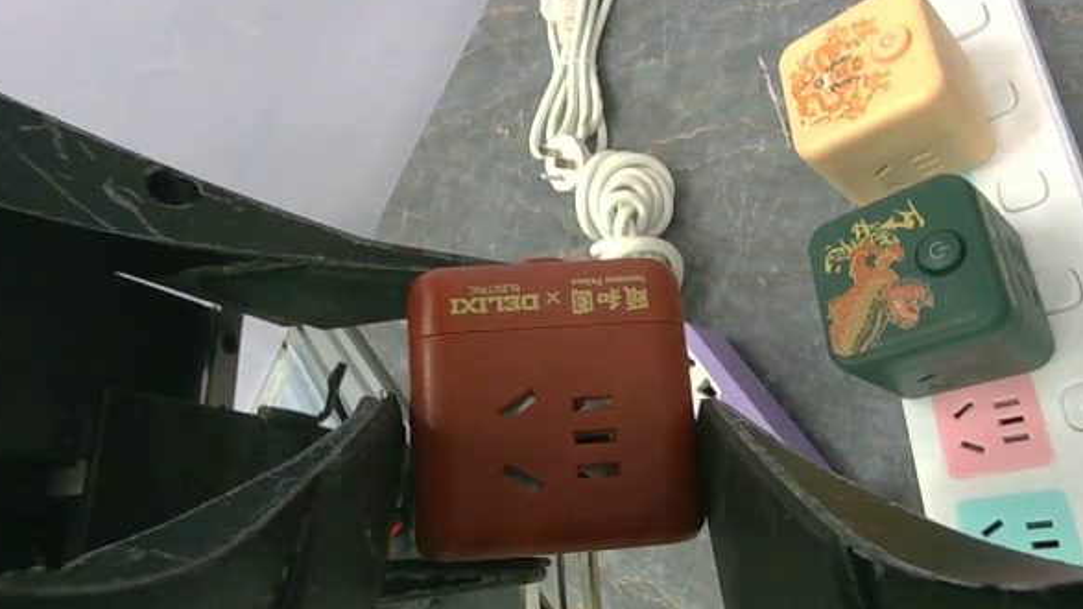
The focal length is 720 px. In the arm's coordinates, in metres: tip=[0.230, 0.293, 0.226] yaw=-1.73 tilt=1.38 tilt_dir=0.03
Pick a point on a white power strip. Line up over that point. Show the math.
White power strip: at (1035, 462)
Going straight down, the gripper lands at: (550, 417)
Gap right in the image ≈ 0.050 m
Gap up in the image ≈ 0.012 m, ignoring height (the point only appears below the landing spot because of the viewpoint)
Image right, in the arm's axes = (cos(yaw), sin(yaw)) = (cos(-1.73), sin(-1.73)) = (-0.159, -0.987)
Image up, in the arm's axes = (-sin(yaw), cos(yaw)) = (0.987, -0.159)
Move = gap right × image right + gap up × image up = 0.050 × (-0.159, -0.987) + 0.012 × (0.987, -0.159) = (0.004, -0.051) m
New position = tip + move = (0.230, 0.293) + (0.004, -0.051) = (0.234, 0.242) m
Distance to move = √(0.004² + (-0.051)²) = 0.051 m
Lined up already (within 0.02 m)? 0.051 ≥ 0.02, so no
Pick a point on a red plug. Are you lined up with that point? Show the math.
Red plug: at (552, 412)
Going straight down, the gripper lands at: (550, 417)
Gap right in the image ≈ 0.009 m
Gap up in the image ≈ -0.003 m
Image right, in the arm's axes = (cos(yaw), sin(yaw)) = (cos(-1.73), sin(-1.73)) = (-0.159, -0.987)
Image up, in the arm's axes = (-sin(yaw), cos(yaw)) = (0.987, -0.159)
Move = gap right × image right + gap up × image up = 0.009 × (-0.159, -0.987) + (-0.003) × (0.987, -0.159) = (-0.004, -0.008) m
New position = tip + move = (0.230, 0.293) + (-0.004, -0.008) = (0.226, 0.285) m
Distance to move = √((-0.004)² + (-0.008)²) = 0.009 m
Lined up (within 0.02 m)? 0.009 < 0.02, so yes
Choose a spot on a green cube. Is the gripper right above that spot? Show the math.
Green cube: at (928, 301)
Going straight down, the gripper lands at: (550, 417)
Gap right in the image ≈ 0.044 m
Gap up in the image ≈ 0.053 m
Image right, in the arm's axes = (cos(yaw), sin(yaw)) = (cos(-1.73), sin(-1.73)) = (-0.159, -0.987)
Image up, in the arm's axes = (-sin(yaw), cos(yaw)) = (0.987, -0.159)
Move = gap right × image right + gap up × image up = 0.044 × (-0.159, -0.987) + 0.053 × (0.987, -0.159) = (0.045, -0.052) m
New position = tip + move = (0.230, 0.293) + (0.045, -0.052) = (0.275, 0.241) m
Distance to move = √(0.045² + (-0.052)²) = 0.069 m
Lined up (within 0.02 m)? 0.069 ≥ 0.02, so no
